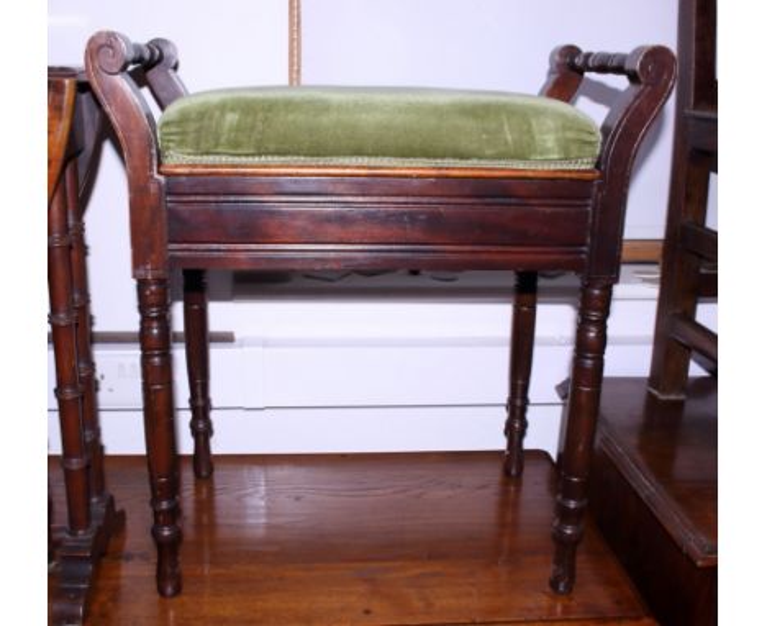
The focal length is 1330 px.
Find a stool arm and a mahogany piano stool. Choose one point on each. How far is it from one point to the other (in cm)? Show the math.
Stool arm: at (135, 136), depth ≈ 137.3 cm
Mahogany piano stool: at (371, 218), depth ≈ 142.3 cm
Difference in the image plane ≈ 25.7 cm
Depth difference = 142.3 - 137.3 = 5.0 cm
Straight-line distance = √(difference in the image plane² + depth difference²) = √(25.7² + 5.0²) = 26.2 cm
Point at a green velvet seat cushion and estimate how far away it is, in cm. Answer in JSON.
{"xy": [376, 130], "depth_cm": 137.9}
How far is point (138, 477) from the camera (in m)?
1.889
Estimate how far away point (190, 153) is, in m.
1.383
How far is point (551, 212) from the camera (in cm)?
144.4
